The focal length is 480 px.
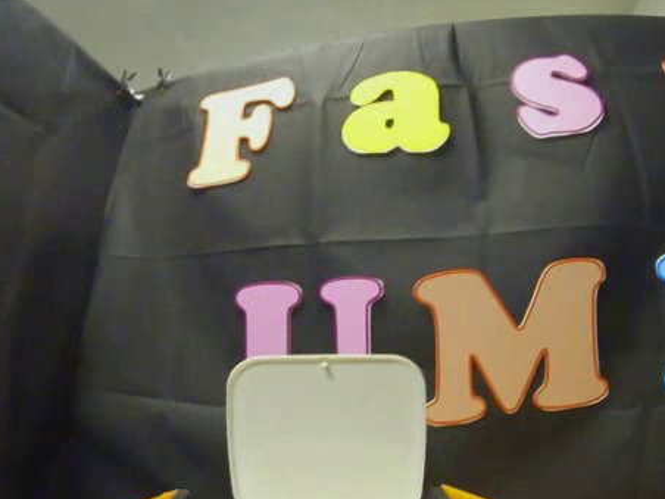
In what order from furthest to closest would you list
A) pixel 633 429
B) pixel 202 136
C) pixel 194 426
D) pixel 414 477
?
pixel 202 136 > pixel 194 426 > pixel 633 429 > pixel 414 477

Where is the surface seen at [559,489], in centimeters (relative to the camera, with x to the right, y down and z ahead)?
(40.4, 46.8, 64.1)

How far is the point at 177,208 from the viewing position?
999mm

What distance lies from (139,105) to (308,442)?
3.892 feet

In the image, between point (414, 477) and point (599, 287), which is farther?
point (599, 287)

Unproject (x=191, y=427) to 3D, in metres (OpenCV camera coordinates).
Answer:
(-0.281, 0.404, 0.839)

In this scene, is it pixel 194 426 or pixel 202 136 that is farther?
pixel 202 136

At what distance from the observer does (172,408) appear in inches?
33.64

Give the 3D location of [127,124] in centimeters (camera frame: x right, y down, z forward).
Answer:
(-56.1, -39.9, 115.5)

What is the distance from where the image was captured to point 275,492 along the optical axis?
0.371 metres

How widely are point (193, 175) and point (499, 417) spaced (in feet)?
2.805

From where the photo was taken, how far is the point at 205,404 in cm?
84.4

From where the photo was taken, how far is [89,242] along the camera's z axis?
971 millimetres

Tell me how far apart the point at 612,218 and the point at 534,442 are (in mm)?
461

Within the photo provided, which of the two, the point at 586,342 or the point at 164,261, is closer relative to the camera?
the point at 586,342

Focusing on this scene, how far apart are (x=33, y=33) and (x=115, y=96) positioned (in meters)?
0.359

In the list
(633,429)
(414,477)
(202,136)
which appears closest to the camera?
(414,477)

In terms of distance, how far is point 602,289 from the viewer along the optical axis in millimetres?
698

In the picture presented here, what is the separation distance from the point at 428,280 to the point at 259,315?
32.2 centimetres

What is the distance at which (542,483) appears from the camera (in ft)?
2.145

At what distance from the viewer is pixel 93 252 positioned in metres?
0.985

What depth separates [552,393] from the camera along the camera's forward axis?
2.253 ft

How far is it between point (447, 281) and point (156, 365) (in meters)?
0.607
